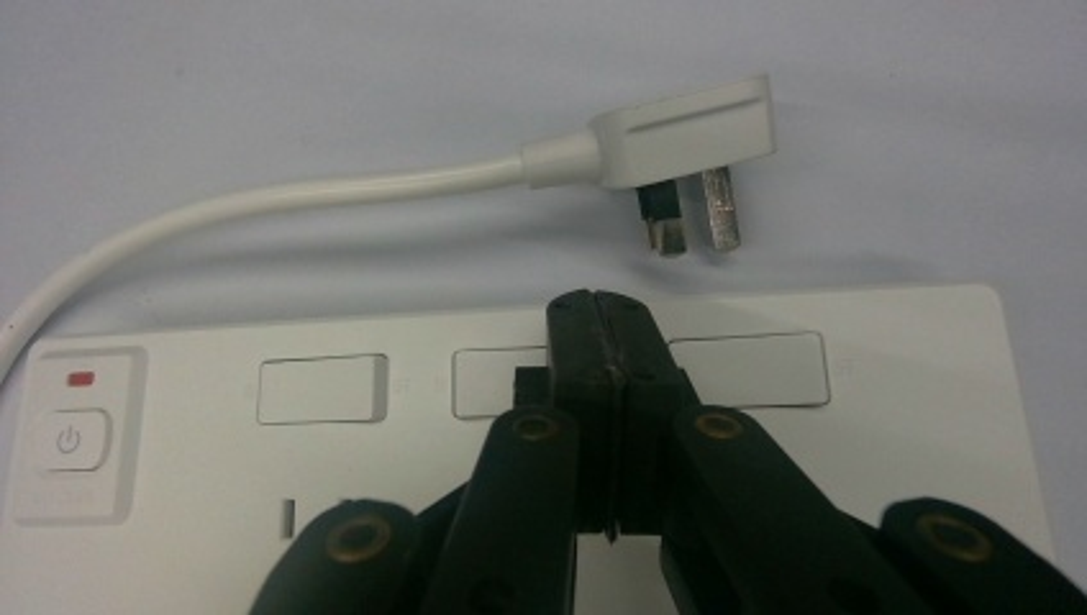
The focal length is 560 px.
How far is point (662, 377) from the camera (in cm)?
7.4
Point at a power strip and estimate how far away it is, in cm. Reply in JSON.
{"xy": [201, 431], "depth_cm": 12.2}
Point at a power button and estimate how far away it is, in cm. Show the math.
Pixel: (73, 429)
Opposite edges: (73, 411), (73, 470)
Size in pixels = 470 - 411 = 59 px
True size ~ 1.3 cm
Distance from the camera = focal length * true size / size in pixels = 560 * 1.3 / 59 = 12.3 cm
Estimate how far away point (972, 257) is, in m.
0.128
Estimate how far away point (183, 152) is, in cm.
16.8
